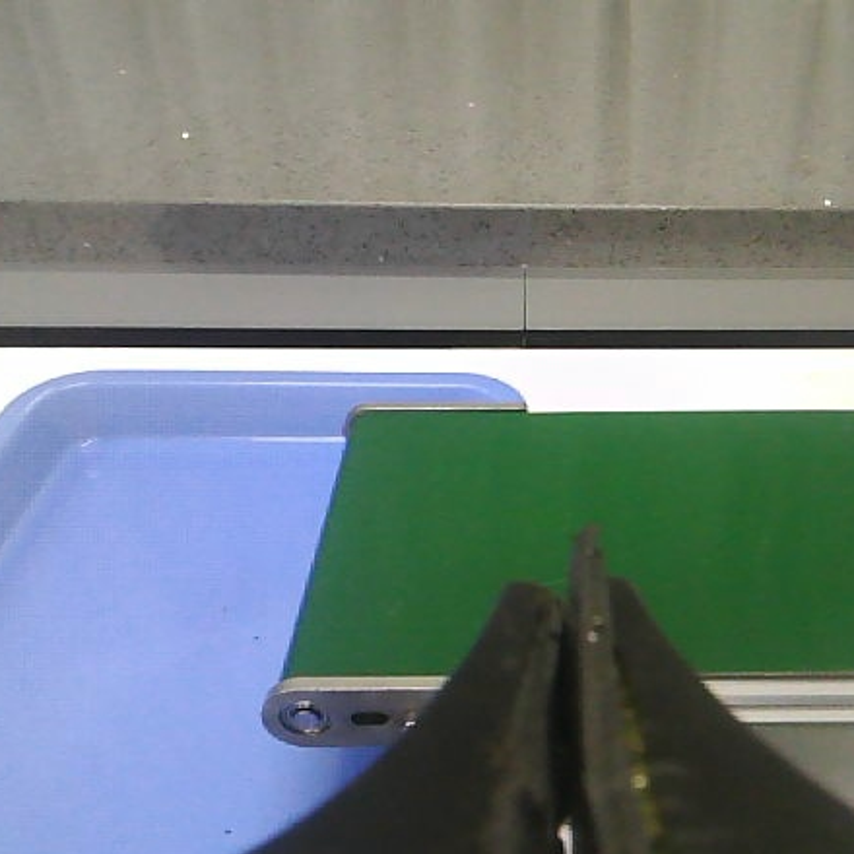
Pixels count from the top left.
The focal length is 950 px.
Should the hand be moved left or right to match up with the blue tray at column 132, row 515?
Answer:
left
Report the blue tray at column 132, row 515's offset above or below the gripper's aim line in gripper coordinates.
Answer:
down: 12.7 cm
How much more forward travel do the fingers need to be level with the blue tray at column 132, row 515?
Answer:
approx. 31.8 cm
